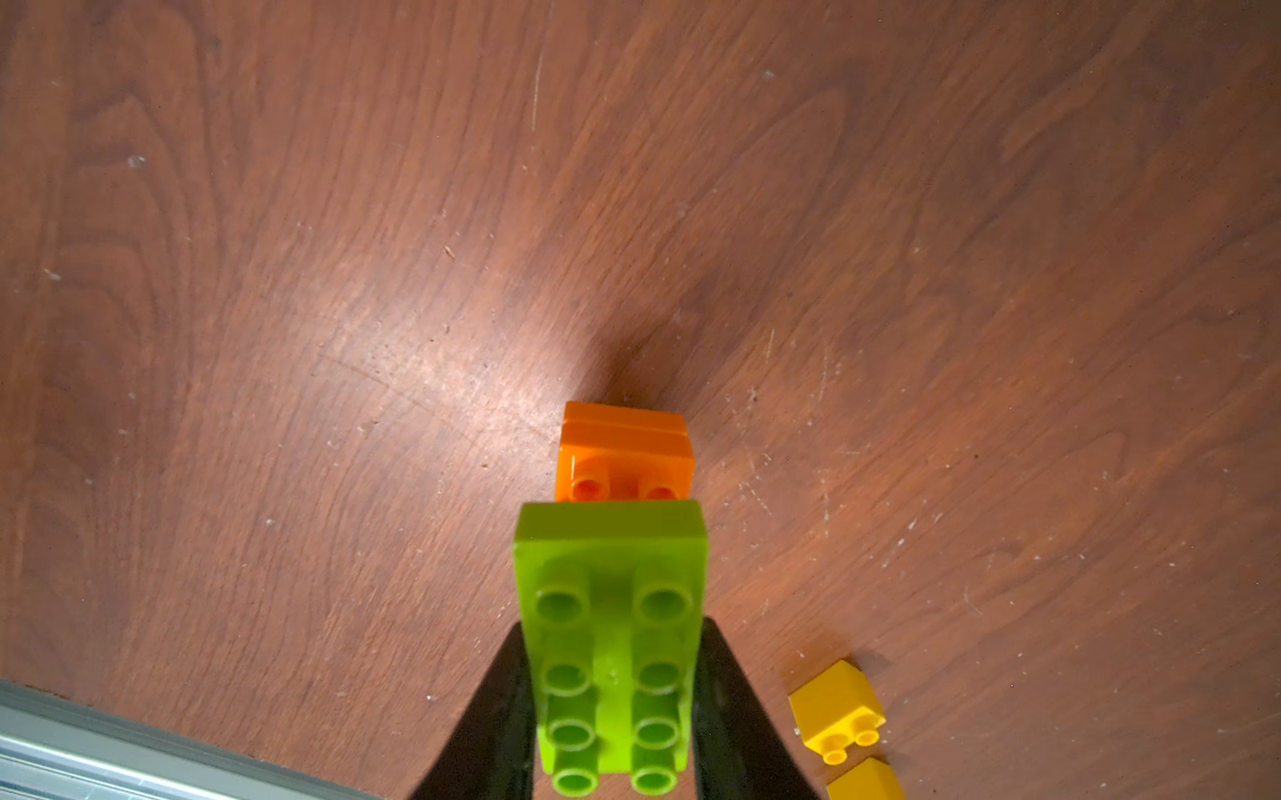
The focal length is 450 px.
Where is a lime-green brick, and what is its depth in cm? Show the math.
Pixel: (611, 562)
Opposite edges: (528, 650), (698, 646)
Size in pixels = sqrt((698 - 528)^2 + (650 - 646)^2) = 170 px
Actual size: about 3.1 cm
Depth = focal length * actual size / size in pixels = 450 * 3.1 / 170 = 8.2 cm
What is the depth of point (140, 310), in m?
0.13
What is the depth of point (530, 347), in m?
0.14
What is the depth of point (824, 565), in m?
0.17
